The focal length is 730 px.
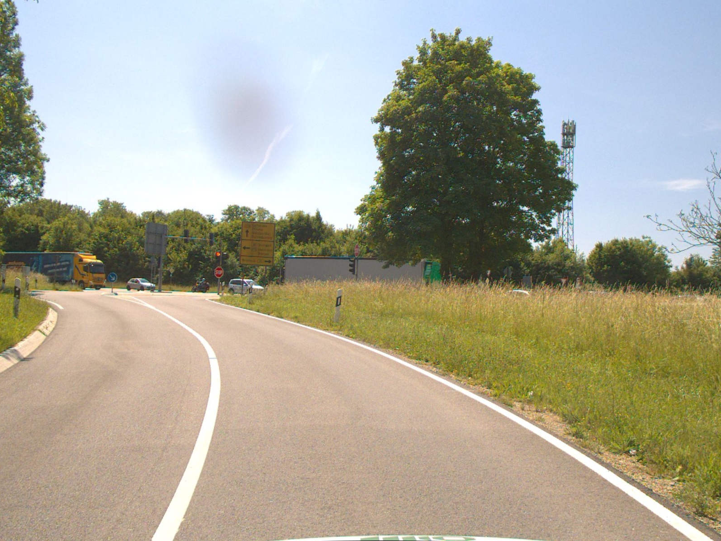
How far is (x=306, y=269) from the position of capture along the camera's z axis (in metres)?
72.1

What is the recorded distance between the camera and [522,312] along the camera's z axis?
684 inches

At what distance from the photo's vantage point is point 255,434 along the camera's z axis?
274 inches

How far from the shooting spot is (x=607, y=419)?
7.23 metres

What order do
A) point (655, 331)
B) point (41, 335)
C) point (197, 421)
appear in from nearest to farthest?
point (197, 421) < point (655, 331) < point (41, 335)

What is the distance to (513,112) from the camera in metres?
43.2

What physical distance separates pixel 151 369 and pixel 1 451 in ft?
15.9

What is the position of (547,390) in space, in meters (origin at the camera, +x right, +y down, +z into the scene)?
(2.34, 1.43, 9.08)

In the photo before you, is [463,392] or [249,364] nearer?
[463,392]

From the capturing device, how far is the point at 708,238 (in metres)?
18.7

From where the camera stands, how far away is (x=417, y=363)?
1218 cm

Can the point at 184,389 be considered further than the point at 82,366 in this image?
No

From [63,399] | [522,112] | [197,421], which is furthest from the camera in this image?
[522,112]

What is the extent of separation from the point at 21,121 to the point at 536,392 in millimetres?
40995

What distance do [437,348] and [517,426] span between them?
19.5ft

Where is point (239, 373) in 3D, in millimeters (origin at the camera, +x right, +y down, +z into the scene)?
(-1770, 1442, 10698)

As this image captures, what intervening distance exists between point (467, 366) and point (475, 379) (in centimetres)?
60

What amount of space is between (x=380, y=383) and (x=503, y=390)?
1625mm

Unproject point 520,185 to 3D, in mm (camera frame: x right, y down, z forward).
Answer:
(8686, -4414, 39344)

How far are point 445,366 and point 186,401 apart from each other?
4958 mm

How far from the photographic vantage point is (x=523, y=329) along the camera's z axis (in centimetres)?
1579

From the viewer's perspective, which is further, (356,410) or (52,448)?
(356,410)

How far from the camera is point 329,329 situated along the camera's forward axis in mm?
19237
